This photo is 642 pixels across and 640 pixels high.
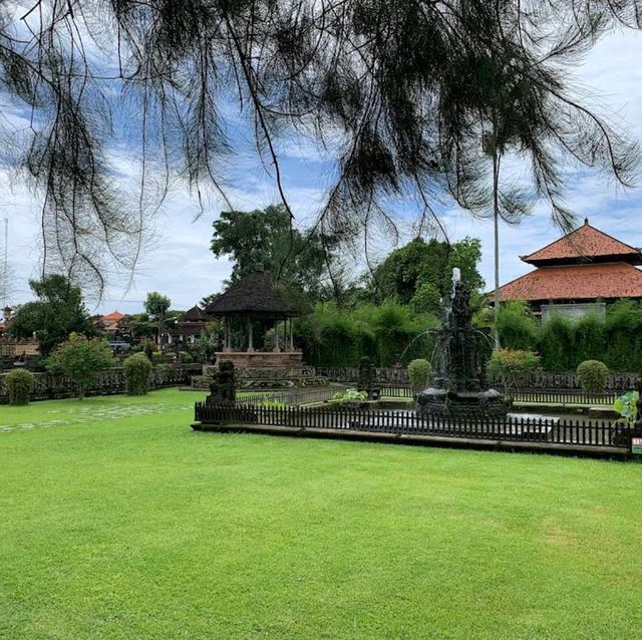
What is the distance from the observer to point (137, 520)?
5742mm

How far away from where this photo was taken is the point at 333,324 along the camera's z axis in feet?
94.9

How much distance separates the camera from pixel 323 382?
25.9 meters

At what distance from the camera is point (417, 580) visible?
423cm

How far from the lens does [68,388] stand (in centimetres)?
2095

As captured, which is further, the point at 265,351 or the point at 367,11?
the point at 265,351

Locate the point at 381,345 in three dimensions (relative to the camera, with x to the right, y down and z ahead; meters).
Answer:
(2.84, 1.20, 28.59)

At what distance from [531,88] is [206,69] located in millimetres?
766

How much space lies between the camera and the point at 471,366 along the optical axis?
14.2 meters

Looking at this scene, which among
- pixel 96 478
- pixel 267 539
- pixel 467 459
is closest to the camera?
pixel 267 539

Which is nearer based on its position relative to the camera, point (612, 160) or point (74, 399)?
point (612, 160)

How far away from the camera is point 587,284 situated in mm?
26047

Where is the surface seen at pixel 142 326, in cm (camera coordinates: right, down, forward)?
(-1919, 70, 6575)

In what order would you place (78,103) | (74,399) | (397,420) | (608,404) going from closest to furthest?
(78,103) → (397,420) → (608,404) → (74,399)

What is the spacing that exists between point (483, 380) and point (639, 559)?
10.2m

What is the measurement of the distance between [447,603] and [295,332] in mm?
27153

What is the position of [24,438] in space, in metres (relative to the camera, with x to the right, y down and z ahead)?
(-5.47, 2.19, 11.27)

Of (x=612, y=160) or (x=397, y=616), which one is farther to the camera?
(x=397, y=616)

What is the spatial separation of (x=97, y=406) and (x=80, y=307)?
17601 millimetres

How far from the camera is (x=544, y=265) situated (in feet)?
80.7

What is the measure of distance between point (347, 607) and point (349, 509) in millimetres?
2366

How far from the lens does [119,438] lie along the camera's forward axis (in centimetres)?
1118

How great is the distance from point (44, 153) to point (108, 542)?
177 inches
